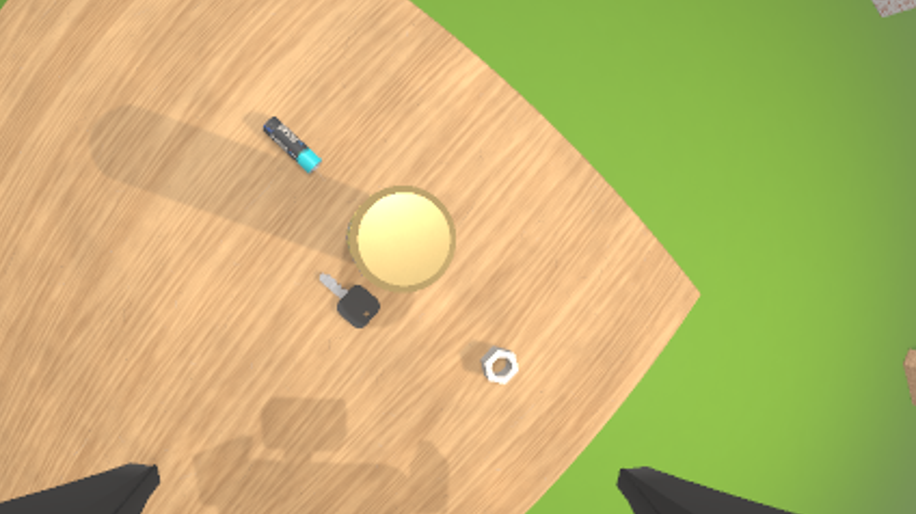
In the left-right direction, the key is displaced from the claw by 28mm left.
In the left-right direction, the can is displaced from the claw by 6mm right.
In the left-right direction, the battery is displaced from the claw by 71mm left.
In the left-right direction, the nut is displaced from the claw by 95mm right.
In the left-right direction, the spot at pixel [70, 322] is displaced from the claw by 270mm left.
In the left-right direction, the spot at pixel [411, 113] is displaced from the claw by 17mm right.
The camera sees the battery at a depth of 335mm.
